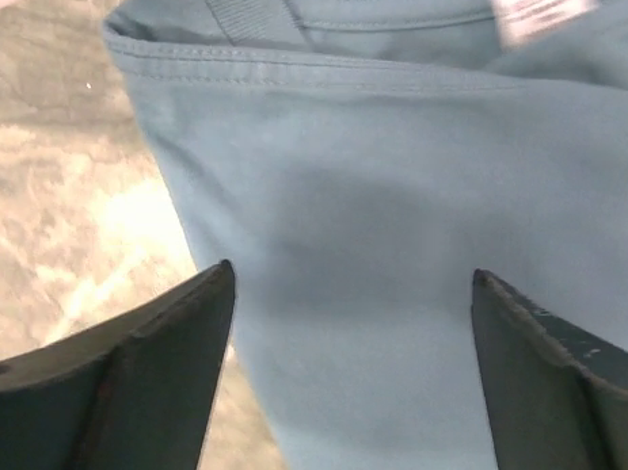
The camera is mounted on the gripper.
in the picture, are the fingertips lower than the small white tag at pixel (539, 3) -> Yes.
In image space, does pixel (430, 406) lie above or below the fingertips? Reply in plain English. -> In the photo, pixel (430, 406) is below the fingertips.
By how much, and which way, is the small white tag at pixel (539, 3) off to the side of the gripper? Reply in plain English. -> I need to move sideways to line up with the small white tag at pixel (539, 3), and the move is 5.4 cm right.
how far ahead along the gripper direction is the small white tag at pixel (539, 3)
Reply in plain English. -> For the fingertips to be even with the small white tag at pixel (539, 3), the arm must advance 6.8 cm.
